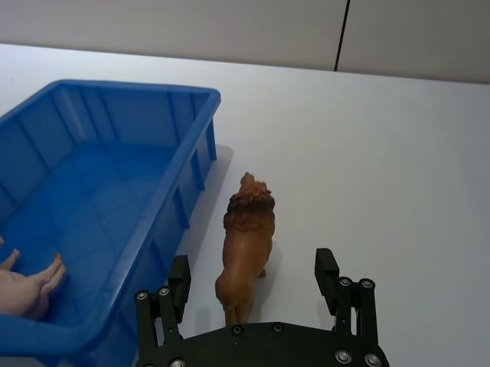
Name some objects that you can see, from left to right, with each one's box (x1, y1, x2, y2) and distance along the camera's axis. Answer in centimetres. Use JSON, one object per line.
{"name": "blue plastic bin", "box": [0, 81, 220, 366], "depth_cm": 30.0}
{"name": "pink animal figurine", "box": [0, 249, 66, 320], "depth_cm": 18.2}
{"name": "brown lion figurine", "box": [215, 173, 275, 326], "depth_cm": 18.7}

